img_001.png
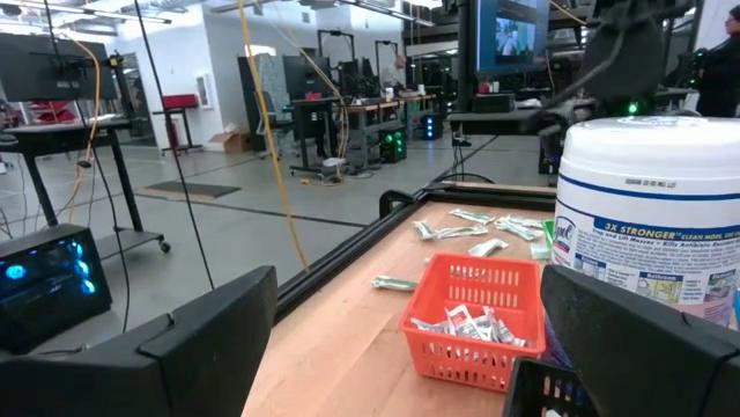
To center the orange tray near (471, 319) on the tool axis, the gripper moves 8 cm to the right and 17 cm down.
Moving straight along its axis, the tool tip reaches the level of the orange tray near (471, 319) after 21 cm.
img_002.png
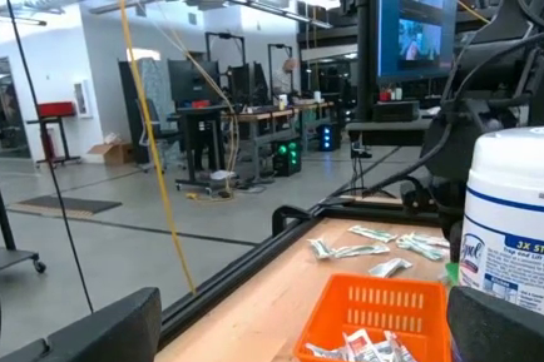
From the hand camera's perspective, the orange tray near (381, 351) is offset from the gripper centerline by 17 cm down.
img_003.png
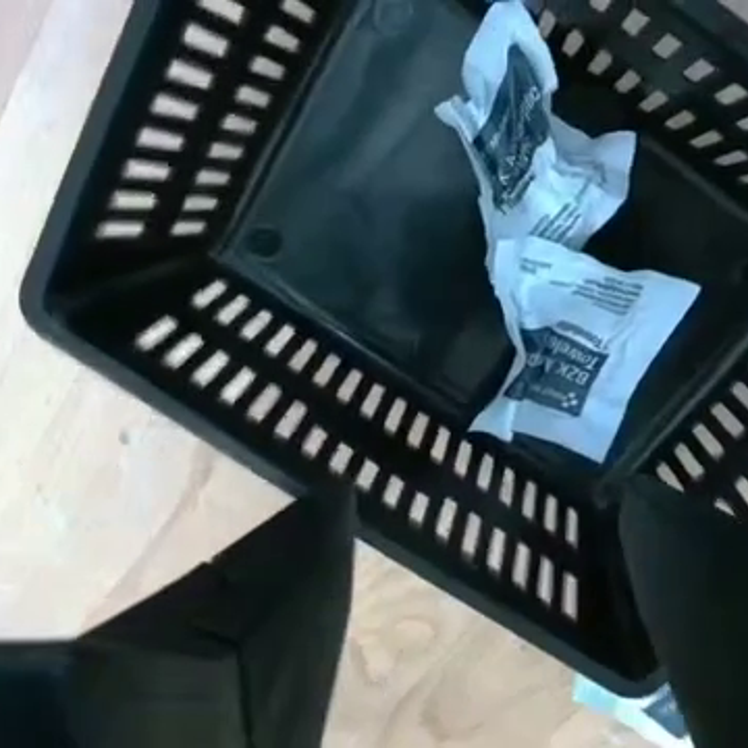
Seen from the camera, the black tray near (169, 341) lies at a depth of 14 cm.
